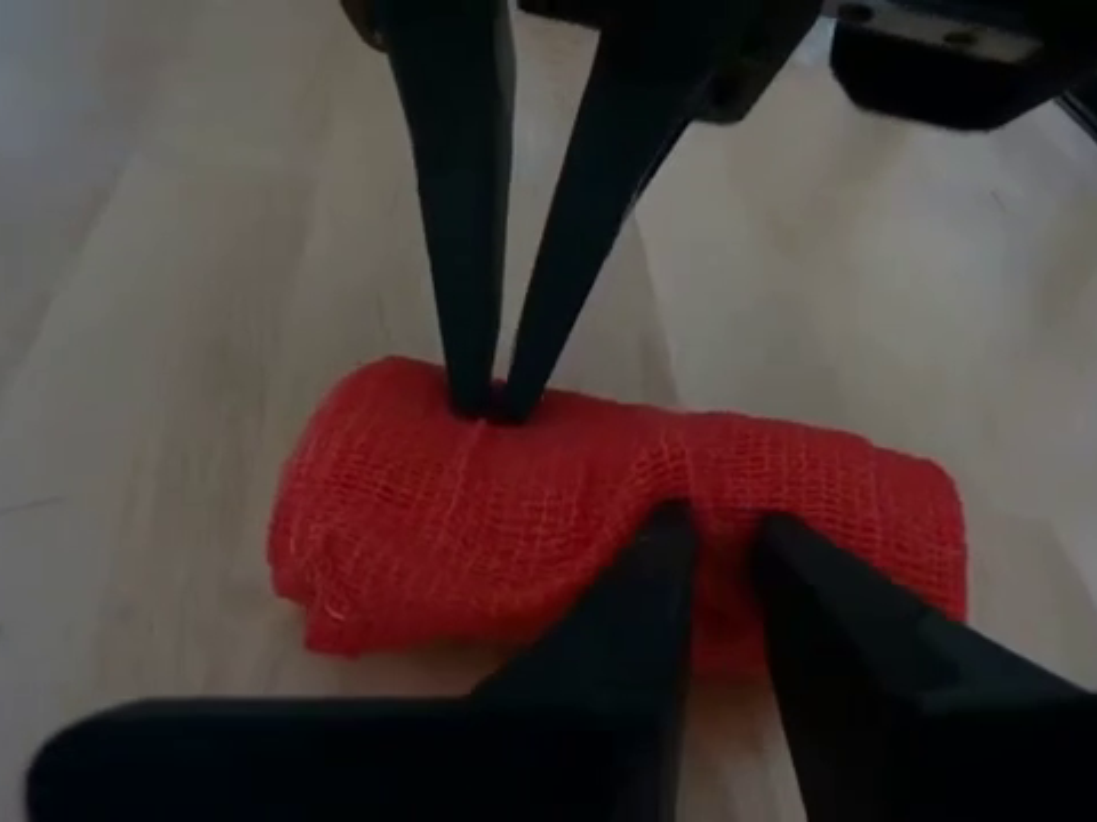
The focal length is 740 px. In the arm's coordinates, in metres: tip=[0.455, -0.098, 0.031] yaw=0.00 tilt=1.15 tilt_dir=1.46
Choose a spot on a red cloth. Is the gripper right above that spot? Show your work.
Red cloth: pixel (453, 521)
Going straight down, the gripper lands at: (725, 548)
Gap right in the image ≈ -0.039 m
Gap up in the image ≈ 0.002 m
Image right, in the arm's axes = (cos(yaw), sin(yaw)) = (cos(0.00), sin(0.00)) = (1.000, 0.000)
Image up, in the arm's axes = (-sin(yaw), cos(yaw)) = (0.000, 1.000)
Move = gap right · image right + gap up · image up = -0.039 · (1.000, 0.000) + 0.002 · (0.000, 1.000) = (-0.039, 0.002) m
Target = tip + move = (0.455, -0.098) + (-0.039, 0.002) = (0.416, -0.096) m
Distance to move = √((-0.039)² + 0.002²) = 0.039 m
Lined up (within 0.02 m)? 0.039 ≥ 0.02, so no
